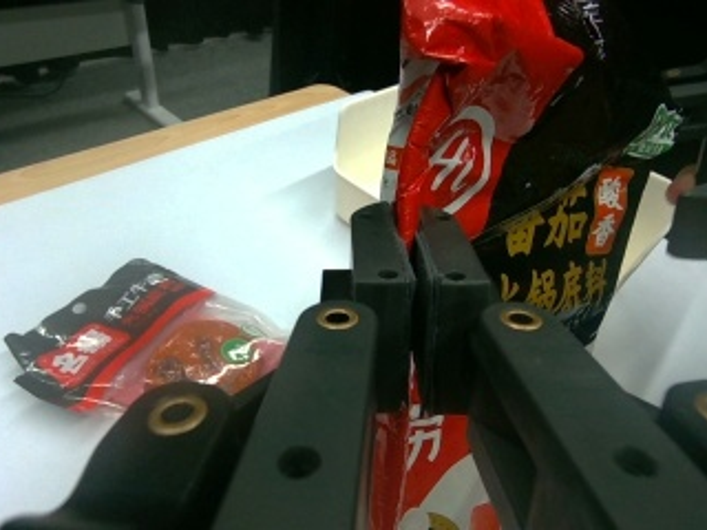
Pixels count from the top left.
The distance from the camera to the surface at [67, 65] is 1.86 m.
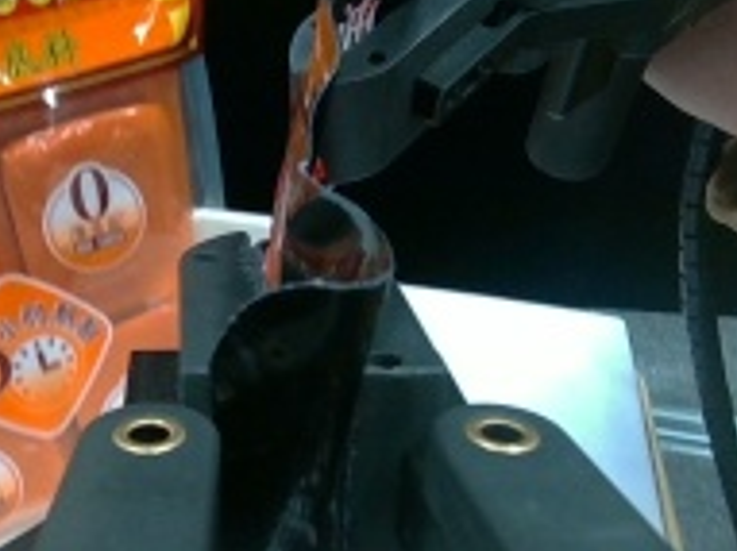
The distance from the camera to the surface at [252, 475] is 0.09 m.
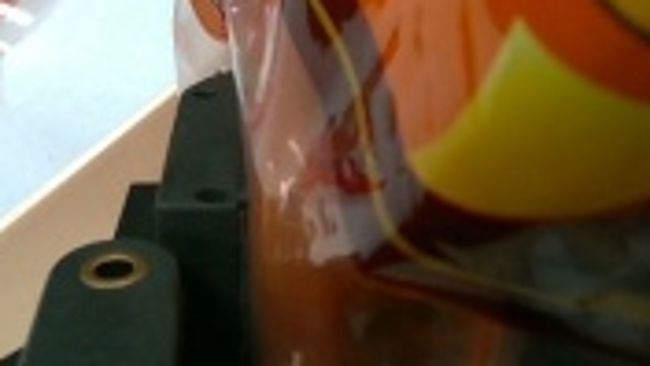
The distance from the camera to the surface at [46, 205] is 0.19 m.
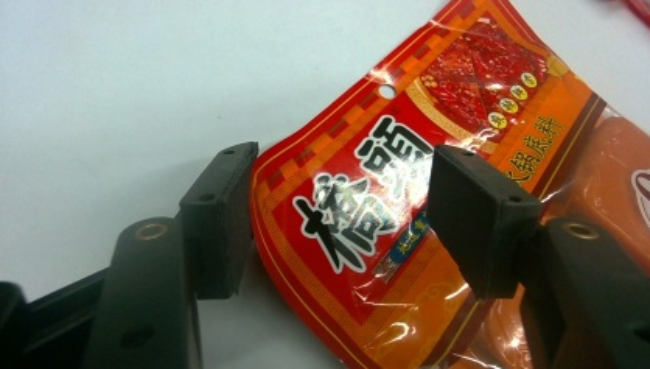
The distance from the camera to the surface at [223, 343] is 0.10 m.
